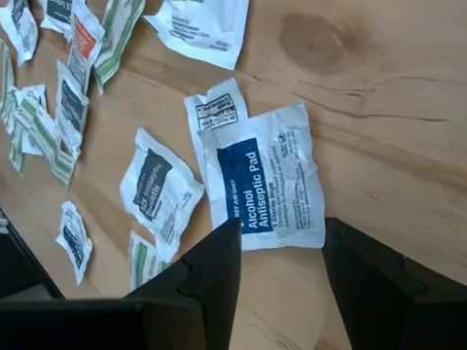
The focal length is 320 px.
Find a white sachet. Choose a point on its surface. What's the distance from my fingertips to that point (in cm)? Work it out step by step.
Where the fingertips would meet: pixel (287, 228), depth ≈ 10.9 cm
White sachet: pixel (265, 190), depth ≈ 11.9 cm
Ahead = object depth − fingertip depth = 11.9 − 10.9 = 1.0 cm
Right of the fingertips ≈ -0.7 cm
Down from the fingertips ≈ -1.3 cm
Distance = √(ahead² + right² + down²) = √(1.0² + (-0.7)² + (-1.3)²) = 1.8 cm
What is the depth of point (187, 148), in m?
0.15
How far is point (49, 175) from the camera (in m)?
0.26
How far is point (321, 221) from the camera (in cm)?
10.8
